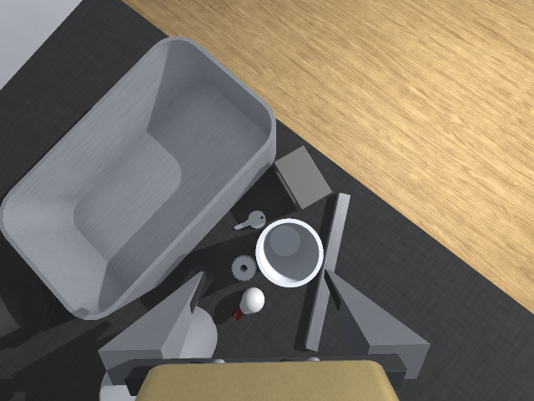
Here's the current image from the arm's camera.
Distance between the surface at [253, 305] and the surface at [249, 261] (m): 0.051
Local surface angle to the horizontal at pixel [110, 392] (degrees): 90
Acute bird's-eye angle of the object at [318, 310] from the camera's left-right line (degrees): 76
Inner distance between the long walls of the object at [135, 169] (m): 0.167
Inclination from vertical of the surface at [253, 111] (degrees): 0
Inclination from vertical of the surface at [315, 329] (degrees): 90
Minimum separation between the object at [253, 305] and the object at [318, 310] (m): 0.065
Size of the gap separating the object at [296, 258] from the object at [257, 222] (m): 0.011
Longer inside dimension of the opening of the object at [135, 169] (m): 0.286
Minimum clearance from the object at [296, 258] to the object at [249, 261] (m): 0.025
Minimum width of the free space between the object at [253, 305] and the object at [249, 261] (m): 0.010
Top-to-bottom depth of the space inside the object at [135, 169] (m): 0.071
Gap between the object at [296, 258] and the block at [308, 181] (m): 0.017
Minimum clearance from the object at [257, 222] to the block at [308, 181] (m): 0.043
